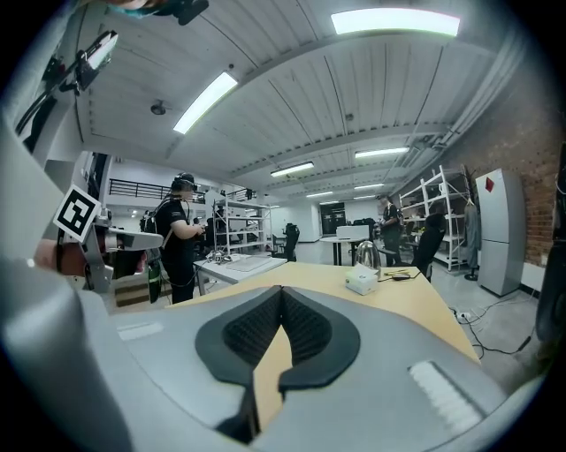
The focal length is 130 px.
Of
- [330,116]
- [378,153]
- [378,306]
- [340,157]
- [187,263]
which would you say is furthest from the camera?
[340,157]

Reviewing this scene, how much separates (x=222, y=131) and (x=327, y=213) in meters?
4.64

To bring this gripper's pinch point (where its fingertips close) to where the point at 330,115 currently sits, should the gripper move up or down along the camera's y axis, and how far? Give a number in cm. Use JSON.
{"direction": "up", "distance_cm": 182.1}

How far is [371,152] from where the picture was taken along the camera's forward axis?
2.27 metres

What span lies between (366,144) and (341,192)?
2.39 metres

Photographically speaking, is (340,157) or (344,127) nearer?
(344,127)

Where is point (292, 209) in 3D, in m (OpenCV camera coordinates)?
(0.357, -0.501, 5.724)

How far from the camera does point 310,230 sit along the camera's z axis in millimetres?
5326

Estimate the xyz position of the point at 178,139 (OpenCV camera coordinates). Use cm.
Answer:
(-202.9, -158.1, 192.2)

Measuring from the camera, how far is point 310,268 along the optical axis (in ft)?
3.12

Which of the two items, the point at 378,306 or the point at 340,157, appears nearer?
the point at 378,306

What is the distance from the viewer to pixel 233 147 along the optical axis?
261.0cm

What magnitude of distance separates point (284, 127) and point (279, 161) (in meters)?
0.96

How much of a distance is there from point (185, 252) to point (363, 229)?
273.2cm

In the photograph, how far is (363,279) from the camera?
0.50 metres

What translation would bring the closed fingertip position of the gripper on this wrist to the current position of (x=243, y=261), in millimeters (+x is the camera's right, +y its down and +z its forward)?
(-334, 290, 971)

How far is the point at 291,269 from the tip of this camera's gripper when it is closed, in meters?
0.92

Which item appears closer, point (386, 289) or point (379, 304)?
point (379, 304)

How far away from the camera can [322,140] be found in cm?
254.0

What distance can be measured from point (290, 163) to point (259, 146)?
1126 millimetres

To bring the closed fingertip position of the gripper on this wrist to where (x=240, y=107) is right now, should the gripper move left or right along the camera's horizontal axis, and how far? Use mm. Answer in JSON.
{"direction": "left", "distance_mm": 629}

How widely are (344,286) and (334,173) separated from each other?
4.28 meters

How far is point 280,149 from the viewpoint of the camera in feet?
9.38

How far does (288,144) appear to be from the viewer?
8.739 feet

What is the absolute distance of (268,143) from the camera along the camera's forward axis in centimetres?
259.6

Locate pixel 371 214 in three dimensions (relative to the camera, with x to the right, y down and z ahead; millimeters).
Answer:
(3441, -280, 4689)

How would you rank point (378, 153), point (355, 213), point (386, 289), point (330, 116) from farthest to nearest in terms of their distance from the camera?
point (355, 213), point (378, 153), point (330, 116), point (386, 289)
